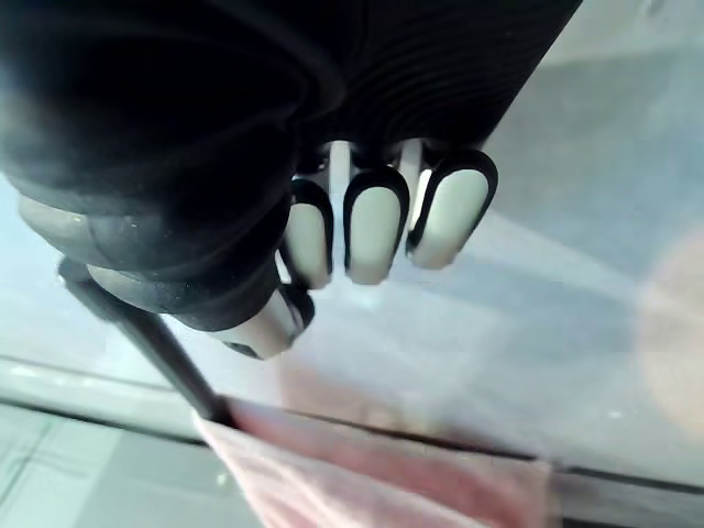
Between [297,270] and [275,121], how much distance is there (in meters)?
0.055

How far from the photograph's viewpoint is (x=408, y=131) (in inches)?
2.99

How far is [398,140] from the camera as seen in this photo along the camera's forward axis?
0.257ft

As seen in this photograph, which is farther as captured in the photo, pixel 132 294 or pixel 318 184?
pixel 318 184

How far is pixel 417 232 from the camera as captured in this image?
0.098m

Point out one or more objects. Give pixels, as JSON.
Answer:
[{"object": "bar", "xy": [155, 342]}, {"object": "towel", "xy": [373, 479]}]

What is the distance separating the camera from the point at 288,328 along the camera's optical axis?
9.7 cm

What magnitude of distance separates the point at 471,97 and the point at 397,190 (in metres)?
0.025

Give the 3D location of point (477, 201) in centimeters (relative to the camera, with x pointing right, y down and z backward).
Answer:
(3.5, -1.9, -8.5)

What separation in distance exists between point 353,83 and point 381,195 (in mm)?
28

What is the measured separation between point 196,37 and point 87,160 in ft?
0.060

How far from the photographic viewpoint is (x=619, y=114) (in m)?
0.109

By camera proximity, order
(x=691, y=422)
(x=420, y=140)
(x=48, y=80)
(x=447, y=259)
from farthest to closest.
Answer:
(x=691, y=422) → (x=447, y=259) → (x=420, y=140) → (x=48, y=80)

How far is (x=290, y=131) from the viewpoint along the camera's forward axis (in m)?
0.063

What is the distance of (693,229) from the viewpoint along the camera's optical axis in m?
0.131

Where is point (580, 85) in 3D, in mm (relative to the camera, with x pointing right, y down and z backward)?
(76, -61, -106)

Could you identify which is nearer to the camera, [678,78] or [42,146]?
[42,146]

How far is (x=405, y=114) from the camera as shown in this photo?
0.072 metres
